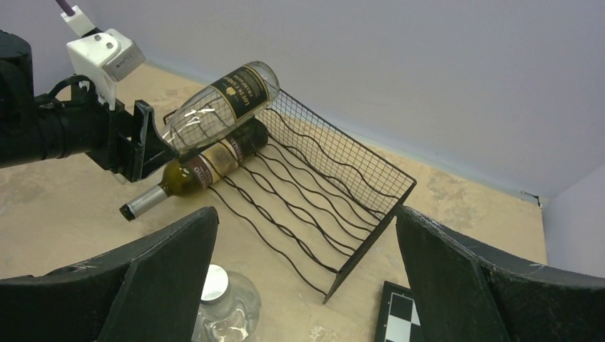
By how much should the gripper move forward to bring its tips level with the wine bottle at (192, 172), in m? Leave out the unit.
0.285

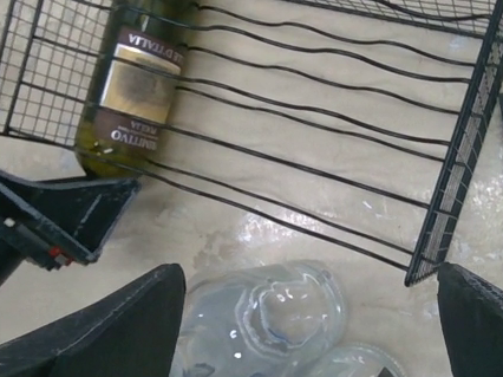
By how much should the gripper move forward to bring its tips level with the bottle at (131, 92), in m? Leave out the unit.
0.320

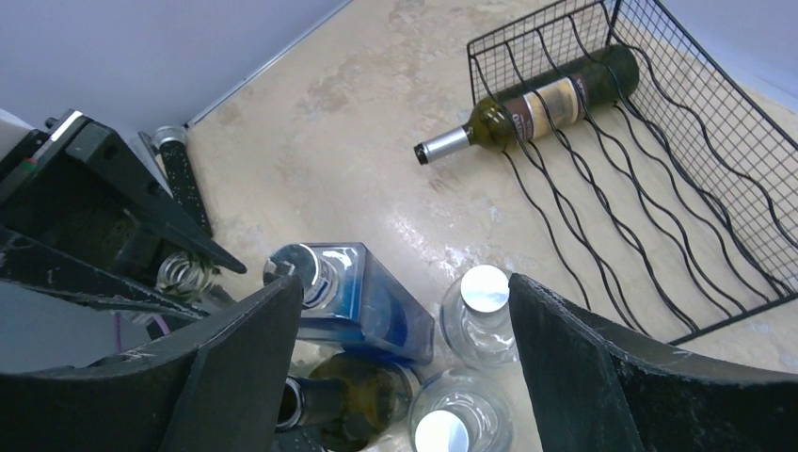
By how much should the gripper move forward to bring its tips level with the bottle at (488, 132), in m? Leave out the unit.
0.364

